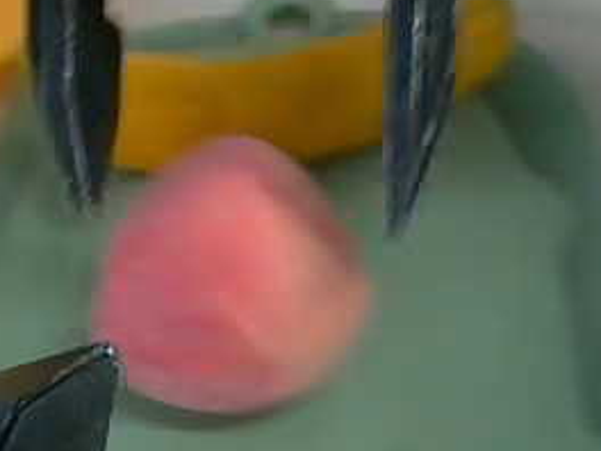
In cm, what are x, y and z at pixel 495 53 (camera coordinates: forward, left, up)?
(30.5, -6.5, 5.7)

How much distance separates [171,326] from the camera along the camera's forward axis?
203 millimetres

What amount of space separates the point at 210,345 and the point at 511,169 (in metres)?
0.131

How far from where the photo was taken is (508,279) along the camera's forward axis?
0.257 metres

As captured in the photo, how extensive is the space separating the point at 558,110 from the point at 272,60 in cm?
10.2

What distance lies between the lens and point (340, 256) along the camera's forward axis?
214mm

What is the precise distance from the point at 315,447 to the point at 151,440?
0.042 metres

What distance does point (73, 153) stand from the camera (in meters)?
0.220

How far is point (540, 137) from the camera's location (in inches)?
11.81

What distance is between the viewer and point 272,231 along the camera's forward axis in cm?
20.1

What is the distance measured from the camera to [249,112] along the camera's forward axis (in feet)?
0.905

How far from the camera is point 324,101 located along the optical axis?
11.00 inches

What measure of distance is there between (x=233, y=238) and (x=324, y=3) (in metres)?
0.181

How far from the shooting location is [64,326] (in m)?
0.256

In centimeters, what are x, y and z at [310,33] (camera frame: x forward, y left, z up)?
(34.1, -0.4, 7.0)

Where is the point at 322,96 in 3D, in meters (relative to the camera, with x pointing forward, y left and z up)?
(0.279, -0.007, 0.038)

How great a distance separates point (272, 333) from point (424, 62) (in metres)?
0.069

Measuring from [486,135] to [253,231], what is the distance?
12.7 centimetres
